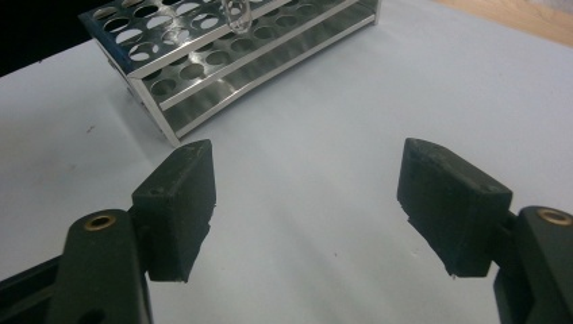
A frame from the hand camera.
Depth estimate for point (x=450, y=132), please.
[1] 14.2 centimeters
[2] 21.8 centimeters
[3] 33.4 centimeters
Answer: 2
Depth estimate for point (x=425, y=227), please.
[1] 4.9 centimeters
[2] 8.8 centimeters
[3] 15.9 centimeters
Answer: 2
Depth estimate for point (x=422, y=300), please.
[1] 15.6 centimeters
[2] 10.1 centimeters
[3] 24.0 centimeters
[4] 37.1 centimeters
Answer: 1
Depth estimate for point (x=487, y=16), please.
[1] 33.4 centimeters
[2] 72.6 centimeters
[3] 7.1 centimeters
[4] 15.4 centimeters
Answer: 1
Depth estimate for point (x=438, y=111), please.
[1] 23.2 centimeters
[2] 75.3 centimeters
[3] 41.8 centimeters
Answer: 1
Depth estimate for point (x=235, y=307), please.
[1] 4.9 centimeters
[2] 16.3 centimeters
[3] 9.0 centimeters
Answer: 2
